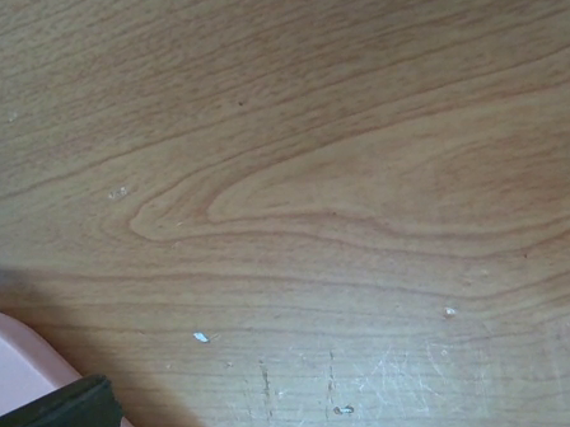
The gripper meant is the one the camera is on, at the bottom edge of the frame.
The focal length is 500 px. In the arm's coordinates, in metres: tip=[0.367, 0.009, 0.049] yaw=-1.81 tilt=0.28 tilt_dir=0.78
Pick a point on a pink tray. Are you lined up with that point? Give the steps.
Pink tray: at (4, 365)
Where the gripper would land: (399, 322)
Error right in the image ~ -0.124 m
Error up in the image ~ -0.025 m
Image right, in the arm's axes = (cos(yaw), sin(yaw)) = (cos(-1.81), sin(-1.81)) = (-0.237, -0.972)
Image up, in the arm's axes = (-sin(yaw), cos(yaw)) = (0.972, -0.237)
Move = error right * image right + error up * image up = -0.124 * (-0.237, -0.972) + (-0.025) * (0.972, -0.237) = (0.005, 0.126) m
Target = tip + move = (0.367, 0.009) + (0.005, 0.126) = (0.372, 0.135) m
Length of the move = sqrt(0.005**2 + 0.126**2) = 0.126 m
Lined up (within 0.02 m)? 0.126 >= 0.02, so no
